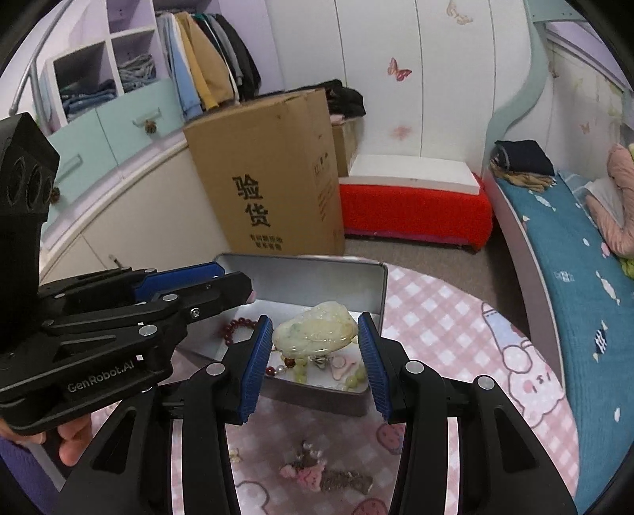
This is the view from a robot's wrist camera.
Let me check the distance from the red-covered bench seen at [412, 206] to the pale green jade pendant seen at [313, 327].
About 1085 mm.
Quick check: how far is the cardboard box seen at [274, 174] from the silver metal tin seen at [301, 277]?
Close to 623 mm.
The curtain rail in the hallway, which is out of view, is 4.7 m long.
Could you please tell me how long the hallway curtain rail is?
The hallway curtain rail is 4.7 m long.
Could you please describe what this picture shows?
A black gripper with blue fingertips holds a pale green carved piece over a grey metal tin of jewellery on a pink checked round table, in a bedroom with a cardboard box, hanging clothes and a bed with teal bedding.
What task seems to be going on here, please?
Moving jewellery into or out of a tin
